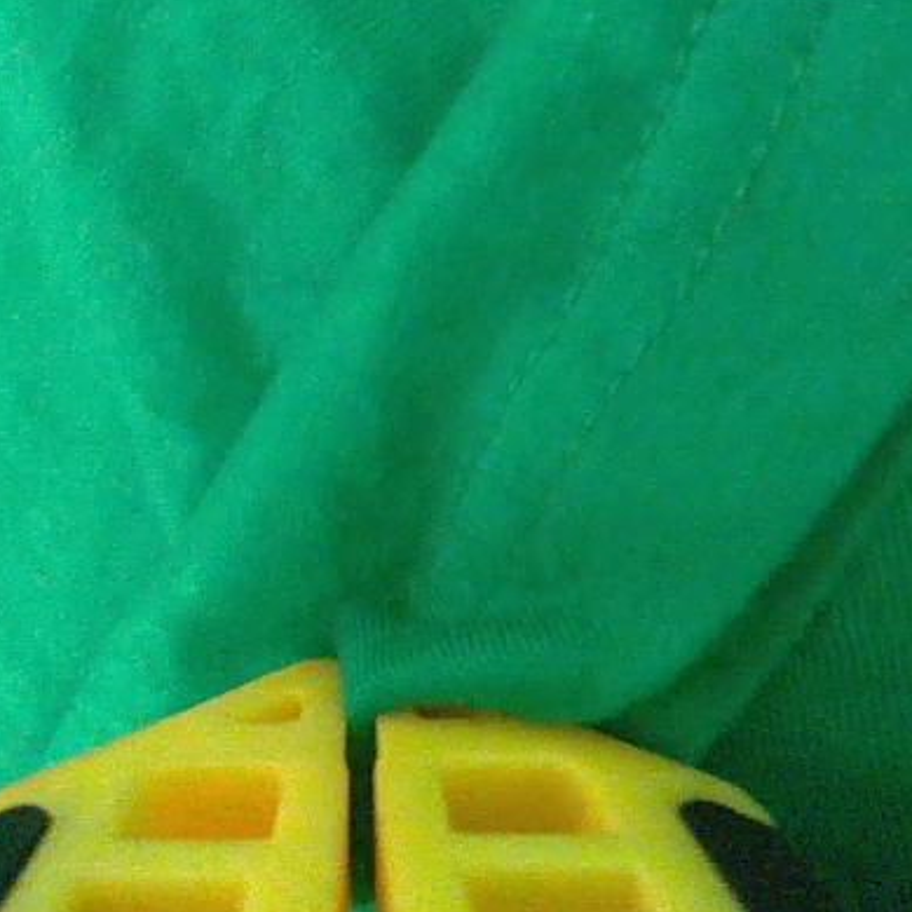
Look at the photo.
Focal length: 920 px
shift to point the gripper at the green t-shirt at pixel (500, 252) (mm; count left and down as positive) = -11, -47
